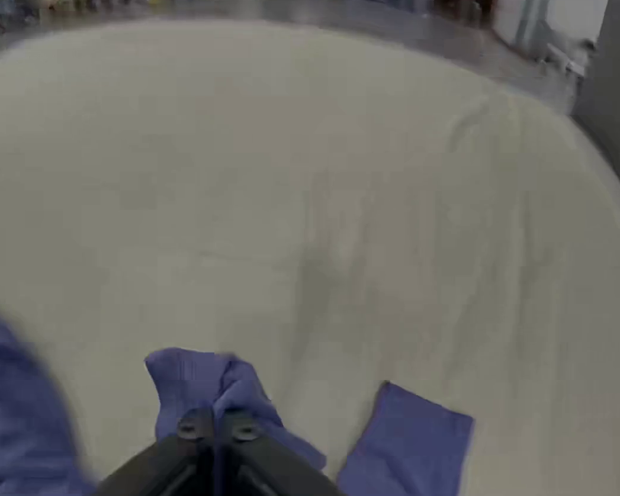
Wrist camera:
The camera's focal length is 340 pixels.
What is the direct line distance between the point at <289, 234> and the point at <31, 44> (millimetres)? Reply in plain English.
Between the point at <289, 234> and the point at <31, 44>, the distance is 1279 mm.
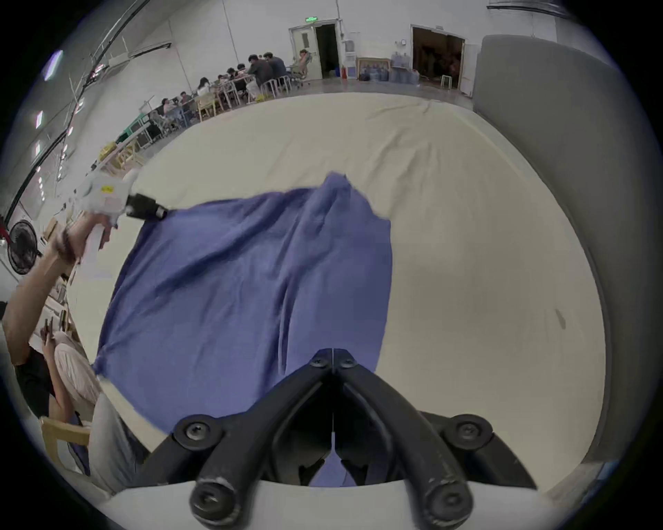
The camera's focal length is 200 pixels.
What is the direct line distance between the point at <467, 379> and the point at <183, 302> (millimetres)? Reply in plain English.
Between the point at <467, 379> and the point at <183, 302>, the distance is 377 mm.
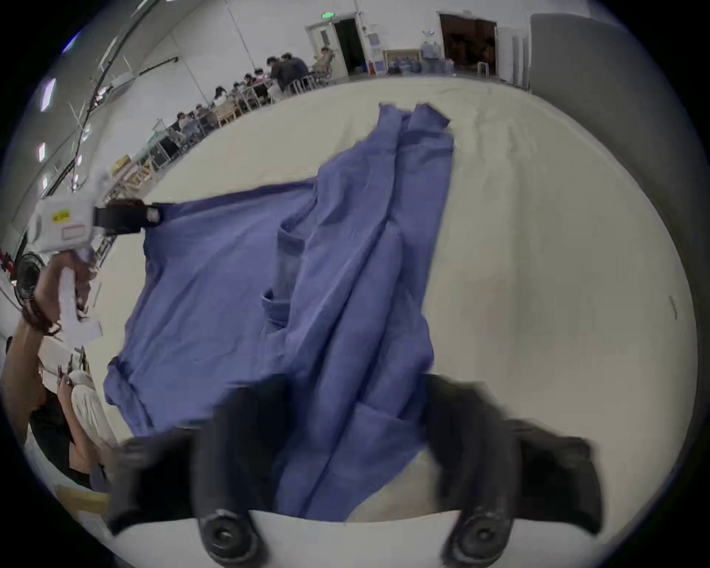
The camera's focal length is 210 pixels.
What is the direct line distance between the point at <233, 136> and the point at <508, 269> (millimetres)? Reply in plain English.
Between the point at <233, 136> and the point at <508, 269>, the distance is 931 mm.
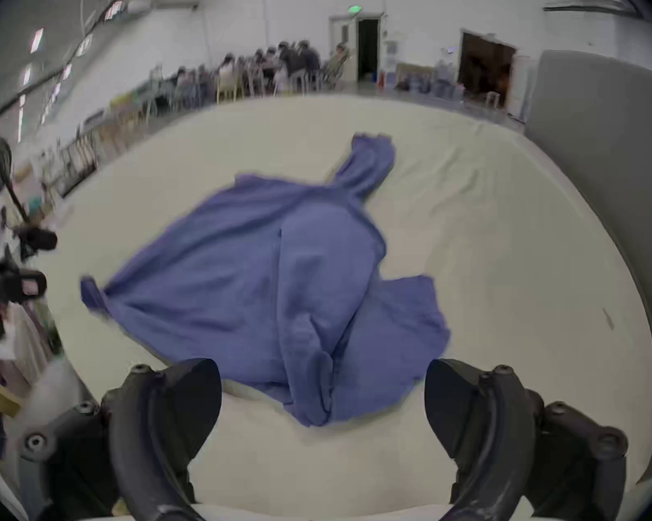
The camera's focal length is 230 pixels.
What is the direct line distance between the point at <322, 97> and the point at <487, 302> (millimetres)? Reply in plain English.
Between the point at <322, 97> and the point at <487, 302>, the distance is 1249 mm.
